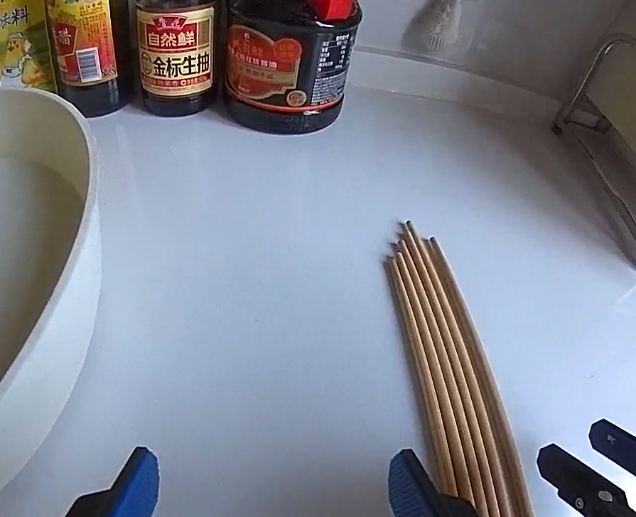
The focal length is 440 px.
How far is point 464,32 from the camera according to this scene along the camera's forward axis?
38.1cm

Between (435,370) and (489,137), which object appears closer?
(435,370)

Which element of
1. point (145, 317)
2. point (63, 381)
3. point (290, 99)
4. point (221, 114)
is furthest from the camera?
point (221, 114)

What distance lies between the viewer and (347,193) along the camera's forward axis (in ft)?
1.017

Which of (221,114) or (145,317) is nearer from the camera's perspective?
(145,317)

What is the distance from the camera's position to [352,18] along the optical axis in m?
0.284

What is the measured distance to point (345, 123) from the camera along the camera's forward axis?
14.58 inches

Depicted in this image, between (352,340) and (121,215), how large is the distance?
0.168 metres

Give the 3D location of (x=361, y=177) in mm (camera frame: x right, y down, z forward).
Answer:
(33, -62, 325)

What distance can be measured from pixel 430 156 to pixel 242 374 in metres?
0.251

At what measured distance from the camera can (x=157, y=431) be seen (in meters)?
0.184

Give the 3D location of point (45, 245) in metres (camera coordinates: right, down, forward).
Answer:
(-0.151, -0.014, 0.211)

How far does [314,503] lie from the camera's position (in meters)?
0.176

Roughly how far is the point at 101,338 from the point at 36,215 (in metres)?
0.090

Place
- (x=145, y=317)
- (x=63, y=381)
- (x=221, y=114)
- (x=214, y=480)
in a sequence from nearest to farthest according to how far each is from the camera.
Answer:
(x=63, y=381) < (x=214, y=480) < (x=145, y=317) < (x=221, y=114)

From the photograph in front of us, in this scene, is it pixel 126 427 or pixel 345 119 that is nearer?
pixel 126 427

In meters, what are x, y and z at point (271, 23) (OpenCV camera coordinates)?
(-0.027, -0.164, 0.268)

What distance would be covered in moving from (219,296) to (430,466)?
146 mm

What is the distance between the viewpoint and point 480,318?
0.861 feet

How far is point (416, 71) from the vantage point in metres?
0.411

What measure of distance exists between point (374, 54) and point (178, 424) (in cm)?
36.9

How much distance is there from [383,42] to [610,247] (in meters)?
0.291

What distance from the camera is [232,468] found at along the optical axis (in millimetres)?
180
